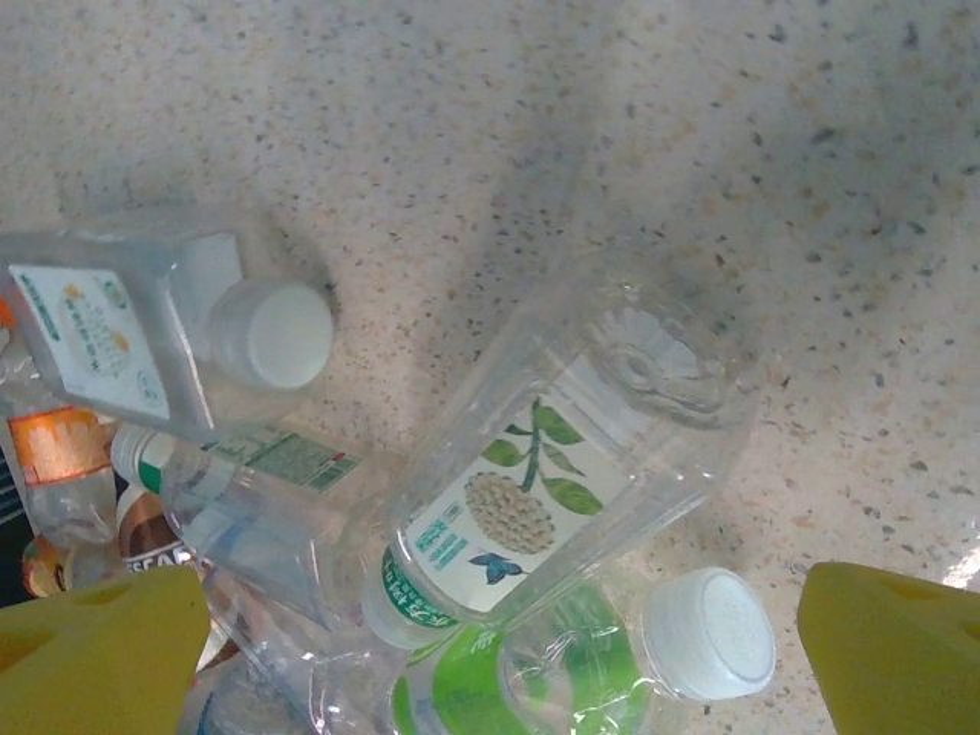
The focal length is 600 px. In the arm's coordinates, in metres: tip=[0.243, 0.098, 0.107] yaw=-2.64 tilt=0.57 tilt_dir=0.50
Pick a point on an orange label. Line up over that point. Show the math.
Orange label: at (58, 444)
Going straight down, the gripper lands at: (603, 471)
Error right in the picture ≈ -0.333 m
Error up in the picture ≈ -0.112 m (measured in the arm's xy plane; from this camera angle, the point appears above the landing spot)
Picture right, in the arm's axes = (cos(yaw), sin(yaw)) = (cos(-2.64), sin(-2.64)) = (-0.877, -0.481)
Picture up, in the arm's axes = (-sin(yaw), cos(yaw)) = (0.481, -0.877)
Move = error right * picture right + error up * picture up = -0.333 * (-0.877, -0.481) + (-0.112) * (0.481, -0.877) = (0.238, 0.258) m
New position = tip + move = (0.243, 0.098) + (0.238, 0.258) = (0.481, 0.356) m
Length of the move = sqrt(0.238^2 + 0.258^2) = 0.351 m
Lined up already (within 0.02 m)? 0.351 >= 0.02, so no
